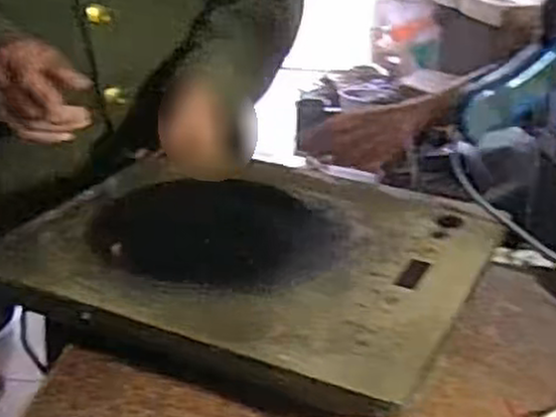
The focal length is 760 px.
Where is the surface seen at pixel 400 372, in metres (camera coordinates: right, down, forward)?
(0.072, 0.096, 0.440)

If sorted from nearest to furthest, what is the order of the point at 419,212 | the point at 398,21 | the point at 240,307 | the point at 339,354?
the point at 339,354 < the point at 240,307 < the point at 419,212 < the point at 398,21

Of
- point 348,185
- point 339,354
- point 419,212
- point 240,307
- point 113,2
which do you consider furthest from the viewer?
point 113,2

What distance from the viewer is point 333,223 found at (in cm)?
61.2

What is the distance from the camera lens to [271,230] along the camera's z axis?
1.967 feet

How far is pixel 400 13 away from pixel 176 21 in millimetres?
1889

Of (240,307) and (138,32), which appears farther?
(138,32)

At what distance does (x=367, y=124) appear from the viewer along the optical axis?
88.76 inches

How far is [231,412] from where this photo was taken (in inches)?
19.39

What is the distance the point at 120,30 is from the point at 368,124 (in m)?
1.458

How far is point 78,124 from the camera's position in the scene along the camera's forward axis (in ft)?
2.241

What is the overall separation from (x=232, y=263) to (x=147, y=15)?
1.413 ft

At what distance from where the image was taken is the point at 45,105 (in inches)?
25.45

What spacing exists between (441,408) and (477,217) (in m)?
0.180

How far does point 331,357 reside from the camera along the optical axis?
1.490 ft

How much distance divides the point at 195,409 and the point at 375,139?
180.1cm

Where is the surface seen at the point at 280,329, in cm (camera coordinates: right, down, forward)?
(0.2, 7.7, 48.0)

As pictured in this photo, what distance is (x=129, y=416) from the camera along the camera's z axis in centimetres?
48.8

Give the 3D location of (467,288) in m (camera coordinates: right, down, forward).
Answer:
(0.133, 0.056, 0.529)

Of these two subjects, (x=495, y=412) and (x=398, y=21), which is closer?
(x=495, y=412)

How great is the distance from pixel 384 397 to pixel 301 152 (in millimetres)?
2516

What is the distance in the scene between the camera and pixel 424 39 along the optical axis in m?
2.627

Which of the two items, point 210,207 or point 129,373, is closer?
point 129,373
